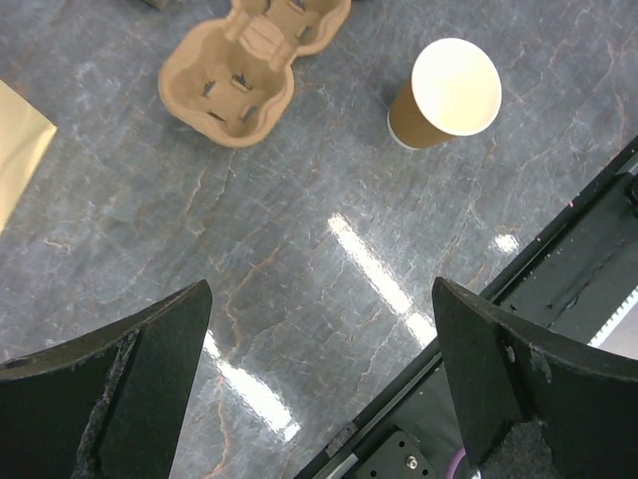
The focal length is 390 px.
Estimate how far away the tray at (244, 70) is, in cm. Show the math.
True span ≈ 9.1 cm
Edge pixels: (206, 21), (293, 79)
Apparent span = √((293 - 206)² + (79 - 21)²) = 105 px
Depth = focal length × true span / apparent span = 390 × 9.1 / 105 = 33.8 cm
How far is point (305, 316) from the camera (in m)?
0.390
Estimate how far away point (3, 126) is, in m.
0.283
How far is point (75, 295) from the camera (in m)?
0.343
